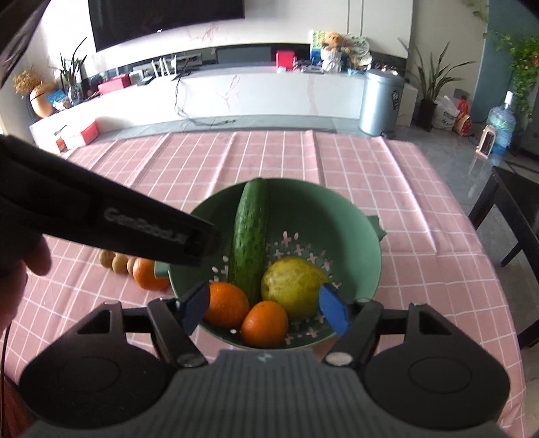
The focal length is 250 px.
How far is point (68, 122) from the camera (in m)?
1.541
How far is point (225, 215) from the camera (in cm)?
28.5
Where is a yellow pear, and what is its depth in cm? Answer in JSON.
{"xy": [291, 286], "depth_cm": 21.7}
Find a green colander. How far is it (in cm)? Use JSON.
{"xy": [337, 215], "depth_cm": 27.3}
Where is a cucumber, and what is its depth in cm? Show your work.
Position in the image: (251, 236)
Opposite edges: (232, 240), (266, 243)
Size in pixels = √((266 − 232)² + (243 − 240)²) = 34 px
Physical size ≈ 3.4 cm
Depth = focal length × physical size ÷ size in pixels = 250 × 3.4 ÷ 34 = 25.0 cm
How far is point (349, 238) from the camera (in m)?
0.264
